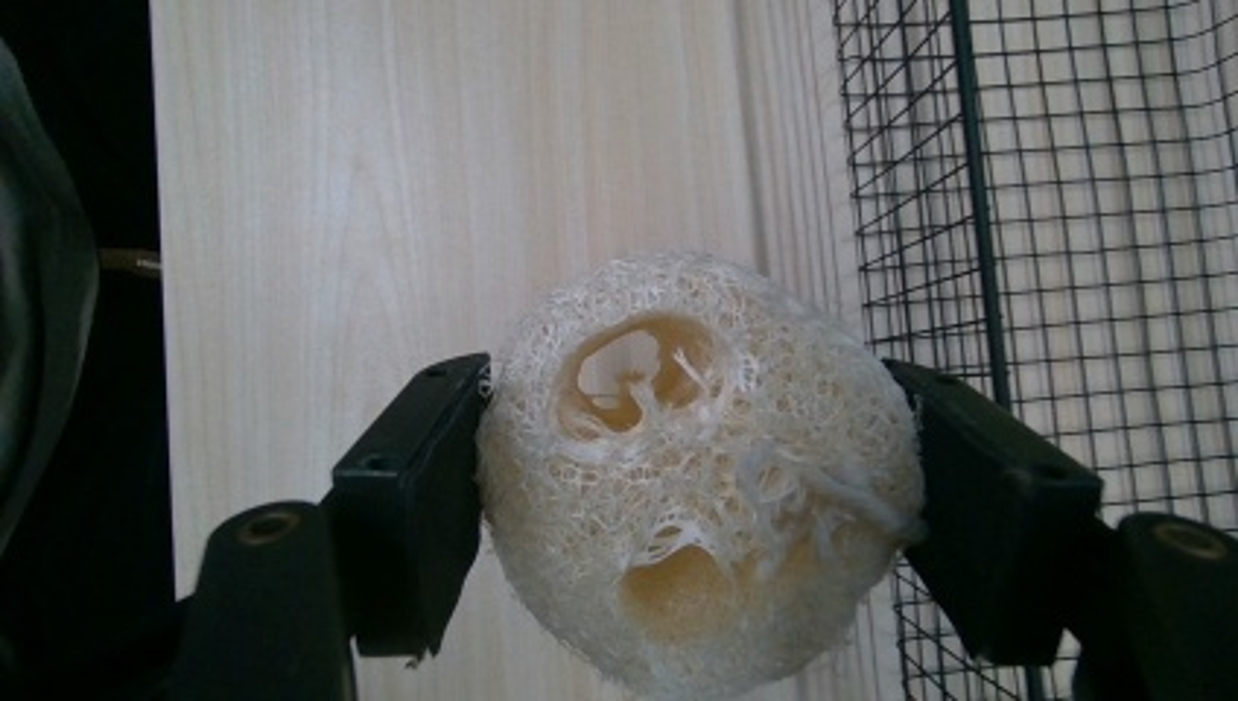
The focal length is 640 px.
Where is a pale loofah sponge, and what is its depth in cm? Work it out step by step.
Location: (702, 489)
Opposite edges: (509, 350), (860, 598)
Apparent span = √((860 − 509)² + (598 − 350)²) = 430 px
True span ≈ 5.6 cm
Distance from the camera = focal length × true span ÷ apparent span = 640 × 5.6 ÷ 430 = 8.3 cm
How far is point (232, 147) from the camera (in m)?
0.224
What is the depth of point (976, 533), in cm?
7.3
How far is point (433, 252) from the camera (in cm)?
22.4
